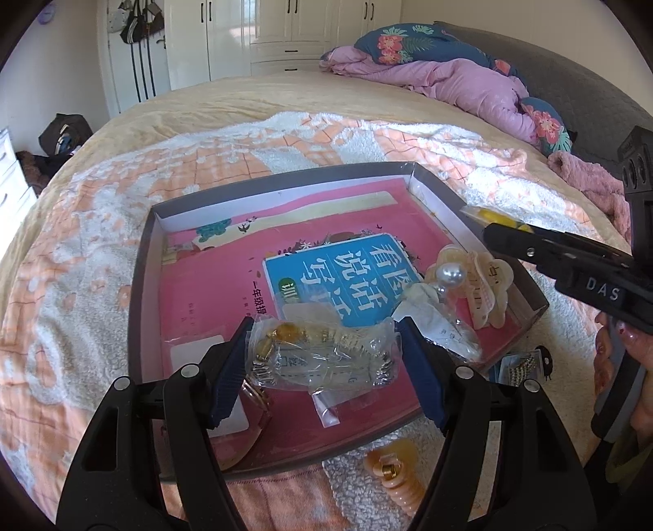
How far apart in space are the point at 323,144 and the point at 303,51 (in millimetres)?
2346

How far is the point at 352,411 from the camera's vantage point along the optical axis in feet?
0.431

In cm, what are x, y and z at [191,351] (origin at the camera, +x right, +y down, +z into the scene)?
(-8.7, 5.9, 13.9)

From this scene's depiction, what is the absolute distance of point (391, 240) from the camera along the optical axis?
0.756 feet

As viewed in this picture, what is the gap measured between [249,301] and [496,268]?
0.645 feet

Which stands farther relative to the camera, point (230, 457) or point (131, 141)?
point (131, 141)

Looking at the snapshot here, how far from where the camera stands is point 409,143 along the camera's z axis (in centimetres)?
37.6

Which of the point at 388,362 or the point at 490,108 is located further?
the point at 490,108

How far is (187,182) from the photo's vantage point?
29.0 cm

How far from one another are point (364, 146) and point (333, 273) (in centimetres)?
24.7

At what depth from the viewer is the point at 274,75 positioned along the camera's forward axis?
111.0 cm

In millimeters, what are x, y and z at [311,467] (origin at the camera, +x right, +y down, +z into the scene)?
(-8, 118, 107)

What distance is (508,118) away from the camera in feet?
2.171

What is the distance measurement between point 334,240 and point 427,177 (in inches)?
5.72

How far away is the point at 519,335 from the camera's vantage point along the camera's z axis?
0.135m

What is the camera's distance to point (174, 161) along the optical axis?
1.093 ft

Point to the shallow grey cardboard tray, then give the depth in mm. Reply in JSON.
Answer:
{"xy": [141, 294], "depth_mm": 144}

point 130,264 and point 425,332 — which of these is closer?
point 425,332
